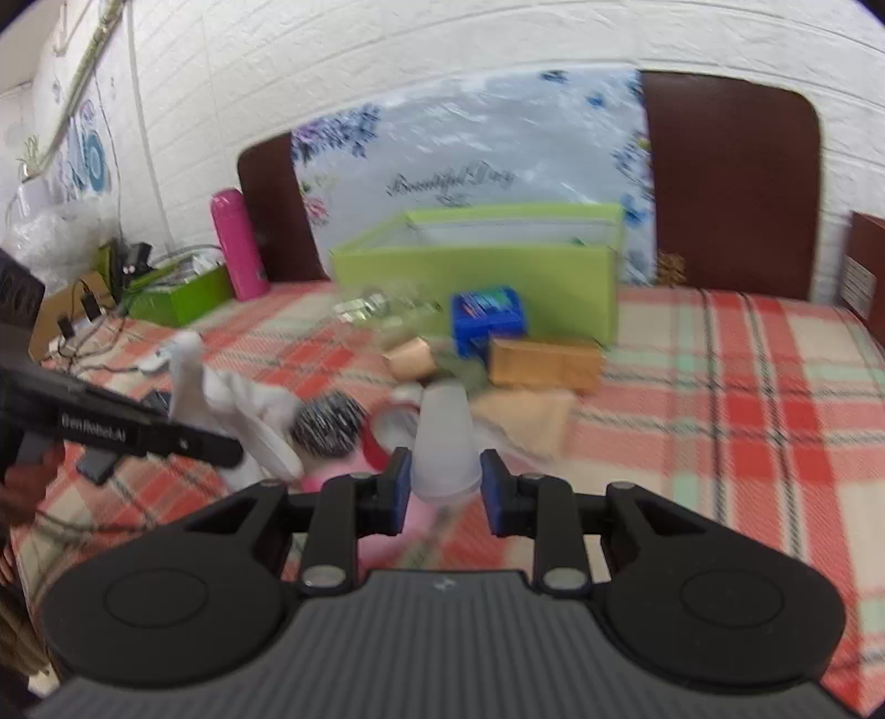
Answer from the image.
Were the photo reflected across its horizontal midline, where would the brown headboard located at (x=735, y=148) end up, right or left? right
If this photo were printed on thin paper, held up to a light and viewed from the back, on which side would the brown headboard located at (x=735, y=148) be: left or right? left
